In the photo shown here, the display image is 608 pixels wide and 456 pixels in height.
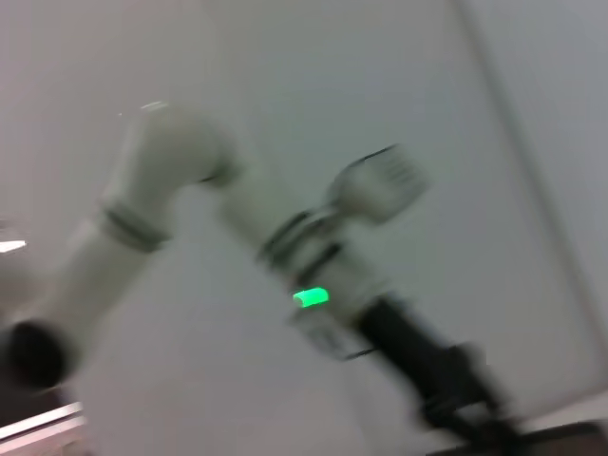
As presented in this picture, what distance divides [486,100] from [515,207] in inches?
6.74

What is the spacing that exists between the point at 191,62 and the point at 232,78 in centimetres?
6.2

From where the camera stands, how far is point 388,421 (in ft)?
2.75

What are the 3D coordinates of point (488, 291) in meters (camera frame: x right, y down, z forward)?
(0.269, 0.092, 0.872)

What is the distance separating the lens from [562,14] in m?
0.74

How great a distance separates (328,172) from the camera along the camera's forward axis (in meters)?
0.85

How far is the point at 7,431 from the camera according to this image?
11.567 feet

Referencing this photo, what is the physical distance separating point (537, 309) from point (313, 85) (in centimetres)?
47.6

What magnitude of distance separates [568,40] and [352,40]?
0.974 ft

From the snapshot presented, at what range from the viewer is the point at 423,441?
842 mm

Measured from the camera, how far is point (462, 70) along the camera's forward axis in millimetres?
889

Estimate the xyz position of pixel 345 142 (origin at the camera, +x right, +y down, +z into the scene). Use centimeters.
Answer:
(5.2, -13.2, 85.7)

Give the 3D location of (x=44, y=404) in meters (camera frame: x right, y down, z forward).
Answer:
(-1.657, 1.083, 3.615)

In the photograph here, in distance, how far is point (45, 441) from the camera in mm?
3299

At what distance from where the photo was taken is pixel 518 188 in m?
0.89

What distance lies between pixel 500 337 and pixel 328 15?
0.55 metres

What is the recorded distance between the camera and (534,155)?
35.32 inches

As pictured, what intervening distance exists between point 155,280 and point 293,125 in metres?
0.30
